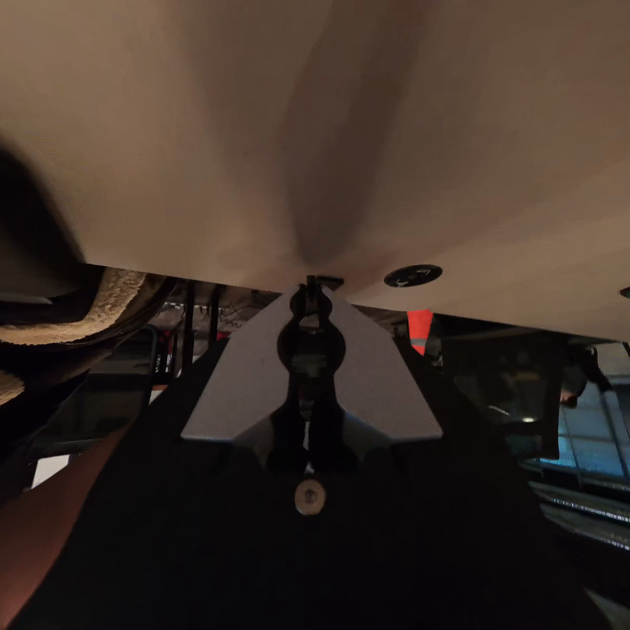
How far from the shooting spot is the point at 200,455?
60 mm

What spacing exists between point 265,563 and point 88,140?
10.7 centimetres

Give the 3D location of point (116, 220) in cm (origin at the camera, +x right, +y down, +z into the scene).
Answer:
(-7.9, -3.8, 10.6)

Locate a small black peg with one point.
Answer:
[311, 284]

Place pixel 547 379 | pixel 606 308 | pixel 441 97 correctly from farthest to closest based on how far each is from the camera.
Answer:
1. pixel 547 379
2. pixel 606 308
3. pixel 441 97

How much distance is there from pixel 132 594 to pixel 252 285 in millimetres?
153

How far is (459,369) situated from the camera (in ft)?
2.382

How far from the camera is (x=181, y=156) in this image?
0.257 feet

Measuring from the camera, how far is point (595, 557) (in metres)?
3.448

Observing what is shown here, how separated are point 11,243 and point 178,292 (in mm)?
2153

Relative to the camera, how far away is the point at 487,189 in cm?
9.6

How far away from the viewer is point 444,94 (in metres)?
0.064

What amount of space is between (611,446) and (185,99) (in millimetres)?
7657

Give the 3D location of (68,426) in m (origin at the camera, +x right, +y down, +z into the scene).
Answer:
(-1.201, 0.543, 1.285)

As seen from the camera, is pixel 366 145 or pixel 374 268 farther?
pixel 374 268

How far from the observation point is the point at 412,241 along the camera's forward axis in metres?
0.130

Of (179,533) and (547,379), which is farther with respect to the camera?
(547,379)

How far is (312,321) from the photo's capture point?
2164mm
